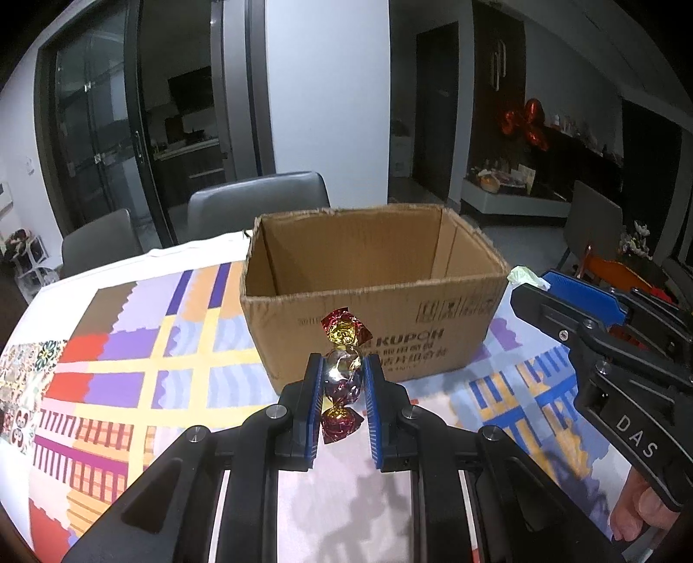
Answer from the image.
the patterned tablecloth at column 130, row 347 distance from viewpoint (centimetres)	33
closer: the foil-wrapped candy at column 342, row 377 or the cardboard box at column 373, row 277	foil-wrapped candy
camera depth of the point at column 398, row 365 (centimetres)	26
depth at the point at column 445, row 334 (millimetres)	237
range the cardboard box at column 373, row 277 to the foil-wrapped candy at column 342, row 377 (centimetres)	27
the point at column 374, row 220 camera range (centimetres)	31
